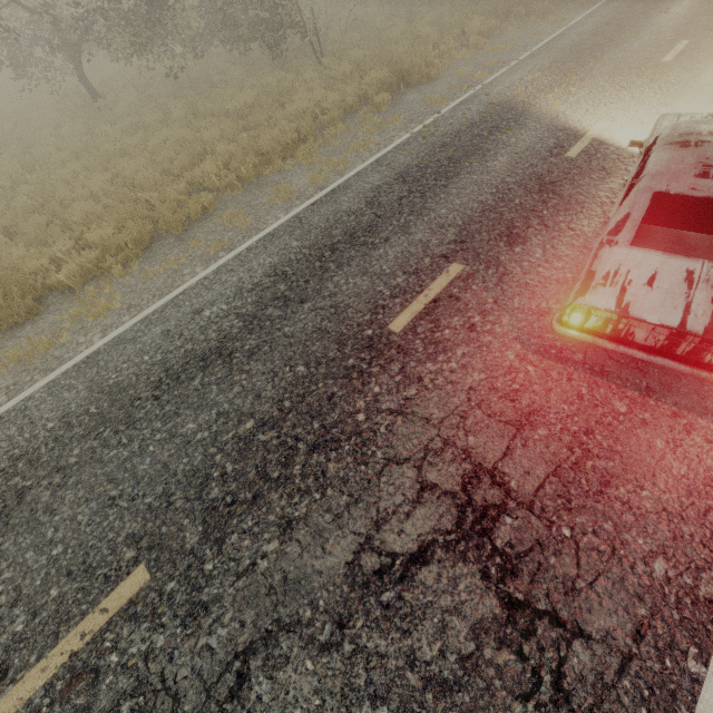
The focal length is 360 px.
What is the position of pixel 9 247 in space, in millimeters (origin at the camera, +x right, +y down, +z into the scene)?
(-7571, -2370, 7777)

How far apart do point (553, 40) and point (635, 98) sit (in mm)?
5476

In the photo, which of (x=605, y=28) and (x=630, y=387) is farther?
(x=605, y=28)

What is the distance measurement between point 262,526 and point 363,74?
13798 millimetres

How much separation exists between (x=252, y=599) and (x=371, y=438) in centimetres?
170

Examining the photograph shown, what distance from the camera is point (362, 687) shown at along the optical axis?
8.26 ft

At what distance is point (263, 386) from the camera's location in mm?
4285

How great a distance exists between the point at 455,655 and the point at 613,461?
2.09 metres

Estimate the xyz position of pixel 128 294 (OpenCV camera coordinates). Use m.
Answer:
(-4.11, -1.12, 6.44)

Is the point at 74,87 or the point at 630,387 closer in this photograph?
the point at 630,387

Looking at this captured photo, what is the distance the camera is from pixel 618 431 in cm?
334

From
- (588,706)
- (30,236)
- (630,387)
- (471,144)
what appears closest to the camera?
(588,706)

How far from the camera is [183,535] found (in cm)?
334

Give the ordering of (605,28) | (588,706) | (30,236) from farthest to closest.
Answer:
(605,28), (30,236), (588,706)

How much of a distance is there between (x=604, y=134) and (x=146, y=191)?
32.6 feet

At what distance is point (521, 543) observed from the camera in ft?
9.55

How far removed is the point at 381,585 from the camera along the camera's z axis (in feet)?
9.39

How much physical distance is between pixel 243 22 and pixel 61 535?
17739mm

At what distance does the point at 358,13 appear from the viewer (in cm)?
1731

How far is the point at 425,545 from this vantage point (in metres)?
2.99

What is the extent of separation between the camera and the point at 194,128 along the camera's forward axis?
11242mm

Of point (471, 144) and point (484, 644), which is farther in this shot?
point (471, 144)

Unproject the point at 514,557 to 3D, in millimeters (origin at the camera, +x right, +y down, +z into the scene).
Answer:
(1264, 1612, 2857)
